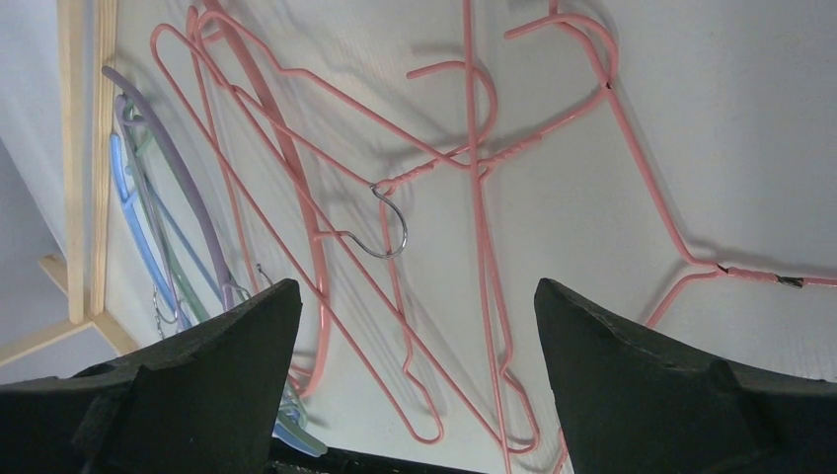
I need to know whether the metal hook at (382,197) is less than 8.3cm from the hand's fingertips.
no
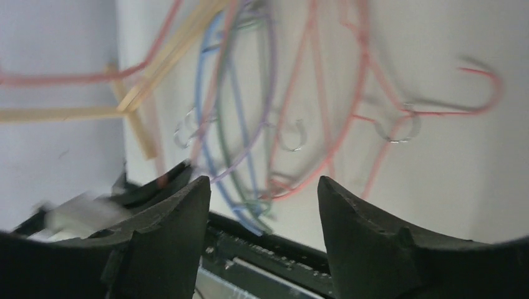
I need to know whether the metal hook at (408,106) is less than 40cm from the hand's fingertips.
yes
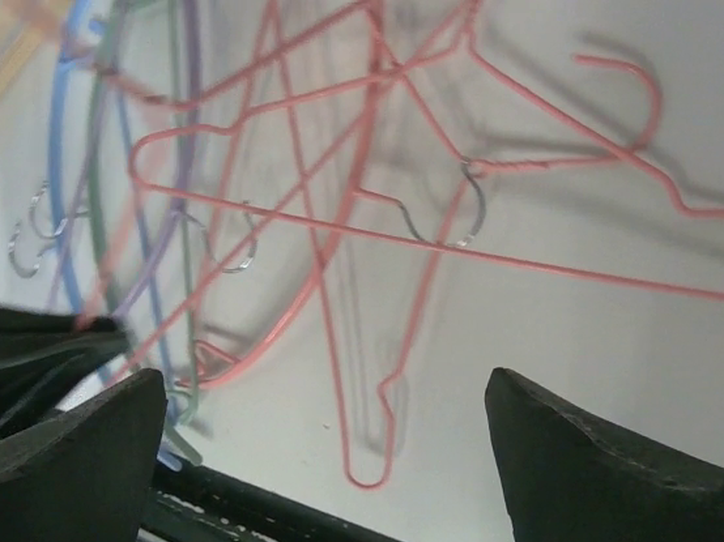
I need to know whether the metal hook at (463,242) is less than 55cm from the hand's fingertips.
yes
